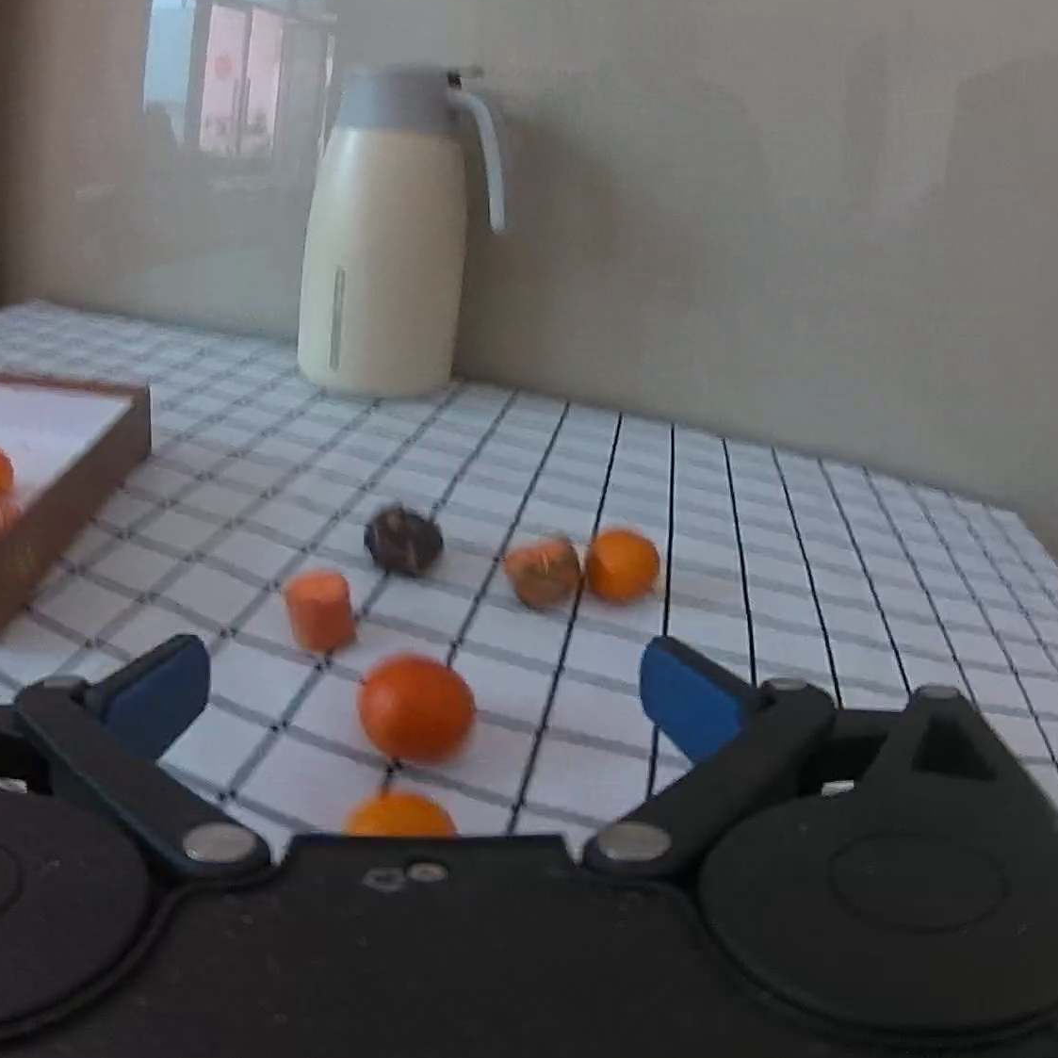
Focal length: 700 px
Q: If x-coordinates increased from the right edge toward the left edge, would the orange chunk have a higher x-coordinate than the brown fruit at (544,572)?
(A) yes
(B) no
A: (A)
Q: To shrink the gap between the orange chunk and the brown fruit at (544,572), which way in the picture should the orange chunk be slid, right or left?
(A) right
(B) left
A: (A)
